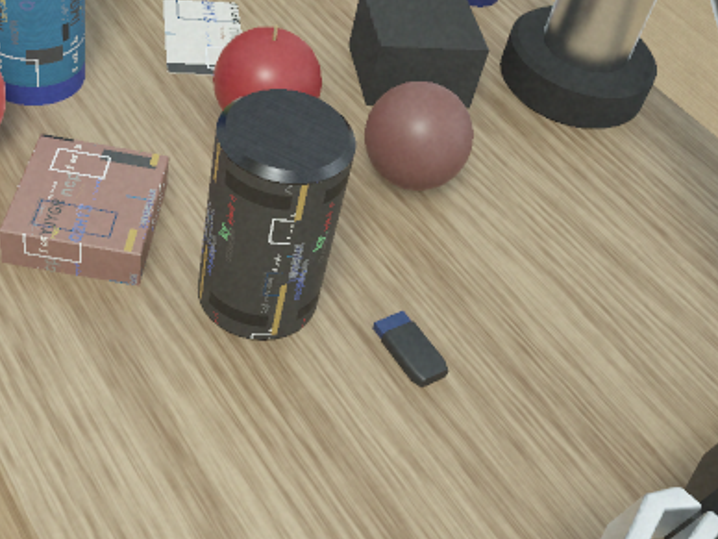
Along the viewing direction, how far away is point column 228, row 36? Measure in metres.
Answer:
0.717
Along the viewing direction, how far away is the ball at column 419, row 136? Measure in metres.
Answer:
0.596
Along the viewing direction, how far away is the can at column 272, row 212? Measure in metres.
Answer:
0.468
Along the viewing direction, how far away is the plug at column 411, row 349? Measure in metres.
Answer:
0.547
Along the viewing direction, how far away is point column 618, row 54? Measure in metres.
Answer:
0.702
